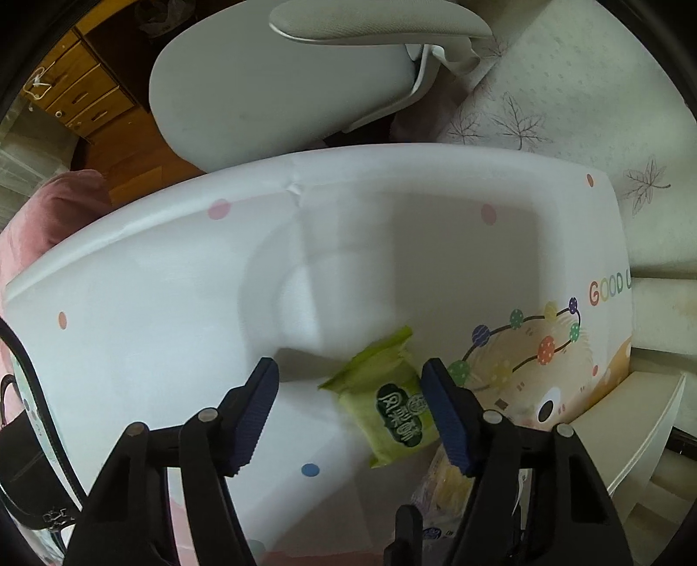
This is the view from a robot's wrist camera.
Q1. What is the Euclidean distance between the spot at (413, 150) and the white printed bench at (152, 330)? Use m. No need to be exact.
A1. 0.17 m

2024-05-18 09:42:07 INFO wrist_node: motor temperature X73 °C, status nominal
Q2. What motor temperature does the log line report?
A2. X73 °C

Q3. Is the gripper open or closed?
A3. The gripper is open.

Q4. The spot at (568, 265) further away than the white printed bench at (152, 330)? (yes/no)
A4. yes

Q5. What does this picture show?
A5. A black gripper reaches over a white table with a colourful printed design, where a green packet and a clear-wrapped item lie, with a pale chair behind the table.

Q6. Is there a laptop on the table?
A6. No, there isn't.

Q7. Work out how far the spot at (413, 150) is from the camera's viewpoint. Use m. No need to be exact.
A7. 0.13 m

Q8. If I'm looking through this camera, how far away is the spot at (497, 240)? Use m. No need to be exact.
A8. 0.14 m

